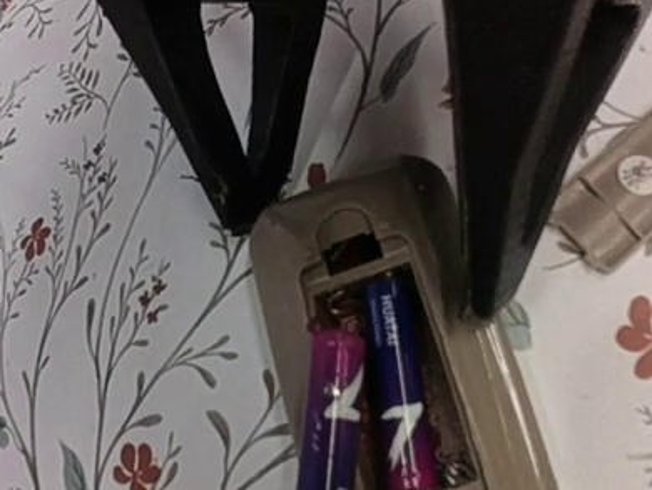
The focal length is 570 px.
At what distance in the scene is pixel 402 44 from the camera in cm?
16.2

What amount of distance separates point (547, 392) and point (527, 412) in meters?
0.018

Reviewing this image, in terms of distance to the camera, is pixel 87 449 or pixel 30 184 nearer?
pixel 87 449

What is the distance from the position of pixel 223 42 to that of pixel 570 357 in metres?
0.146

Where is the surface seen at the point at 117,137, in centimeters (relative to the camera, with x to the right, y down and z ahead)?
(-7.0, -3.6, 18.2)

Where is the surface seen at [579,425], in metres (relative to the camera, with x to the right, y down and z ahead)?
(0.055, 0.039, 0.112)

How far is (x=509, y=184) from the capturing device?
83 mm

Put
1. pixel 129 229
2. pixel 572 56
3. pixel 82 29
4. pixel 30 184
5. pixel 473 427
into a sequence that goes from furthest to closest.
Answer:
pixel 82 29, pixel 30 184, pixel 129 229, pixel 473 427, pixel 572 56

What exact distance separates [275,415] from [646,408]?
0.086m

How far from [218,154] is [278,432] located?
0.220 ft

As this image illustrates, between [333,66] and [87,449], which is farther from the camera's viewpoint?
[333,66]

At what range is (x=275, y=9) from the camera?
143 millimetres

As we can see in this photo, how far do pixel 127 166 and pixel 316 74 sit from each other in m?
0.067

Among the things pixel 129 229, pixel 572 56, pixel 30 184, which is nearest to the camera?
pixel 572 56

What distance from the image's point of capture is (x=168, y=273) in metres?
0.155

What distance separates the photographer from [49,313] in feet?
0.537

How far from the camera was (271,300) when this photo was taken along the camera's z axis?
124 millimetres

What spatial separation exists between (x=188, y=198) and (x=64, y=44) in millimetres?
113

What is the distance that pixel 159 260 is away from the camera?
158 mm

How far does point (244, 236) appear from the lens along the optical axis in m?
0.153

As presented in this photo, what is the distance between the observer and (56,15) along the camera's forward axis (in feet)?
0.742

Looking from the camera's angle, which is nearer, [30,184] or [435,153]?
[435,153]

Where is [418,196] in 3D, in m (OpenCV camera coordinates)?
(0.020, -0.010, 0.121)
